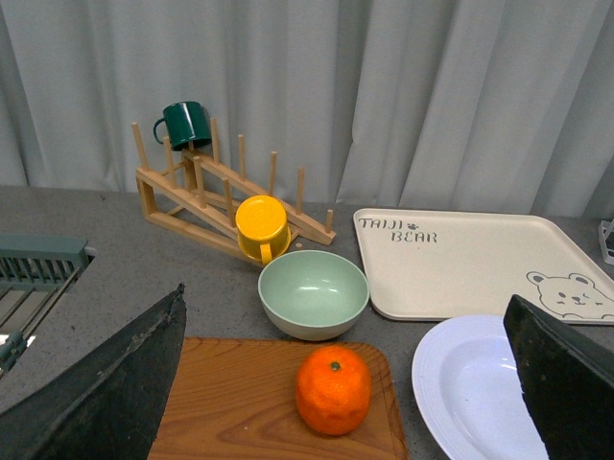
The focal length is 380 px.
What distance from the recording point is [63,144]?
0.697m

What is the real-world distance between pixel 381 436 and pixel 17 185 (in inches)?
31.43

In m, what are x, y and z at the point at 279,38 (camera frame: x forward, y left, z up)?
(0.601, 0.043, 0.312)

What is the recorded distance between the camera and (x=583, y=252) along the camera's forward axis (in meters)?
0.651

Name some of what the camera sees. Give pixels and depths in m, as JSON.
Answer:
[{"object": "orange", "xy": [333, 389], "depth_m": 0.329}, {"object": "plate", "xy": [470, 393], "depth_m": 0.413}]

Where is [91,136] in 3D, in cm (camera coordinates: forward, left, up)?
(69.6, 39.4, 18.2)

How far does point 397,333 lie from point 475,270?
0.205m

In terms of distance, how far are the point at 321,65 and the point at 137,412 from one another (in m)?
0.620

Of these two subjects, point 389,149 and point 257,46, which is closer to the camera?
point 257,46

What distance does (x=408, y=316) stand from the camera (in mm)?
493

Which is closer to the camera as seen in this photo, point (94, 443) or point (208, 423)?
point (94, 443)

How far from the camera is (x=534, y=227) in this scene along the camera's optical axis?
73.6 centimetres

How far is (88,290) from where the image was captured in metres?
0.521

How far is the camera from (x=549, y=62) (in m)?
0.610

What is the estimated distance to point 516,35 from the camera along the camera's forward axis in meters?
0.591

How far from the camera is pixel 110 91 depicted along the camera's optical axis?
65.8cm

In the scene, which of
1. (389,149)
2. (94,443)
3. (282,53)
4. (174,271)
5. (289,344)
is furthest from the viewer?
(389,149)

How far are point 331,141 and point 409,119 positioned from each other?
0.469ft
